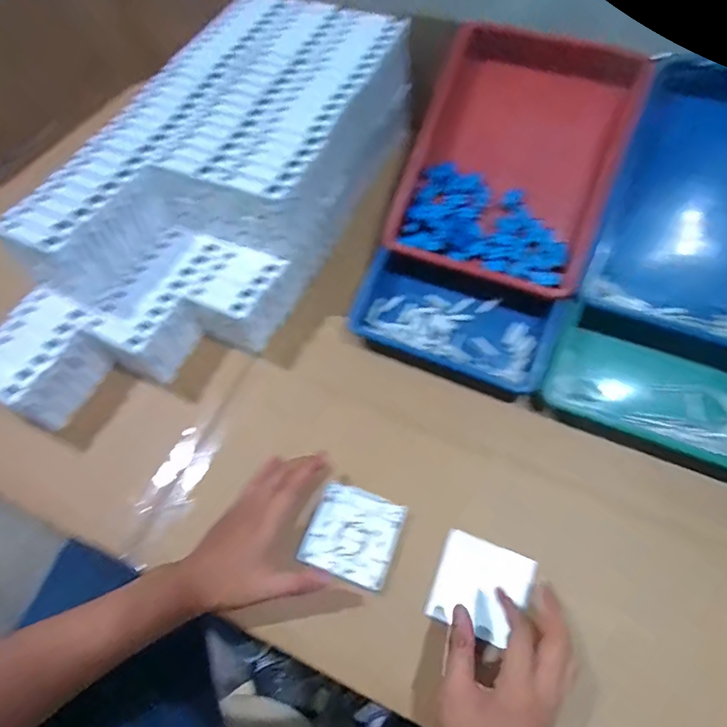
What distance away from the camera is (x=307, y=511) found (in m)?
0.504

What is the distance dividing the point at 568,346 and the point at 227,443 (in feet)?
1.464

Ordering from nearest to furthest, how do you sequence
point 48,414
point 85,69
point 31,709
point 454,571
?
point 31,709, point 454,571, point 48,414, point 85,69

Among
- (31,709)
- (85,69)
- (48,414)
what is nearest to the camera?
(31,709)

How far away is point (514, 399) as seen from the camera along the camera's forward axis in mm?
547

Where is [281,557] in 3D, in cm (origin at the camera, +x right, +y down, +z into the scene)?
(-8.6, 20.5, 48.8)

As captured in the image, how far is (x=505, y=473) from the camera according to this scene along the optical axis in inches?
23.68

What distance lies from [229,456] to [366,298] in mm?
269

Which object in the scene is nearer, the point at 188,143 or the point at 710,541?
the point at 710,541

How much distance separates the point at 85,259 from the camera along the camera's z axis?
1.676ft

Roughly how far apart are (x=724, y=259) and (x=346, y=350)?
46.5 cm

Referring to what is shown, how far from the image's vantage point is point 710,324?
1.719ft

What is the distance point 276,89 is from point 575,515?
643 mm

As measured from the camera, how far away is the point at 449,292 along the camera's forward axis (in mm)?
602

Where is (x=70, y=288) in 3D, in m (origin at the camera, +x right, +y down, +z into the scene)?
(-0.337, -0.086, 0.531)

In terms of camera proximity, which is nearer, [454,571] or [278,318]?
[454,571]

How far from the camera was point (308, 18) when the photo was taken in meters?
0.636

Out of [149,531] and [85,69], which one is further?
[85,69]

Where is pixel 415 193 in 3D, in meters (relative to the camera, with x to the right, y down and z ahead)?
(0.068, -0.220, 0.598)

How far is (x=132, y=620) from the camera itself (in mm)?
401

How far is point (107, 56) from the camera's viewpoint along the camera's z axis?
106.9 cm

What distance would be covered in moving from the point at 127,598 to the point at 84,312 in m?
0.321

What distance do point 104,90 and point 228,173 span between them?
0.964 meters
